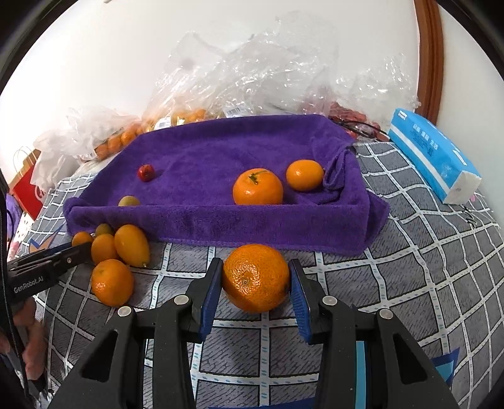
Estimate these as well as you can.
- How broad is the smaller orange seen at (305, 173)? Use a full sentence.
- For the smaller orange seen at (305, 173), the width is 1.4 in.
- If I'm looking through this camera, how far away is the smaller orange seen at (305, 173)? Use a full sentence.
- The smaller orange seen at (305, 173) lies at roughly 6.8 in from the camera.
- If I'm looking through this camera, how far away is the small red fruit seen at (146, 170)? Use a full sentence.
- The small red fruit seen at (146, 170) sits 8.9 in from the camera.
